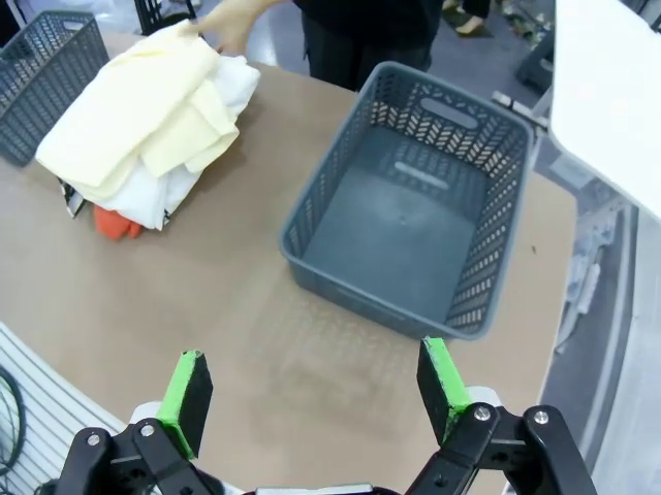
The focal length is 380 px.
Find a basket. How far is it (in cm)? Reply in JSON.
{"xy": [398, 232], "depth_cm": 49.8}
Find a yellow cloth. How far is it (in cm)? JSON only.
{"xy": [152, 107], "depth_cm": 38.4}
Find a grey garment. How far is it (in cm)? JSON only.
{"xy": [343, 62], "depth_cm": 79.1}
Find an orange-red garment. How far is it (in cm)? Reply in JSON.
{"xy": [114, 226], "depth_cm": 44.0}
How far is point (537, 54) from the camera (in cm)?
167.4
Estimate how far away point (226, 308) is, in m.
0.453
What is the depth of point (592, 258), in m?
1.425
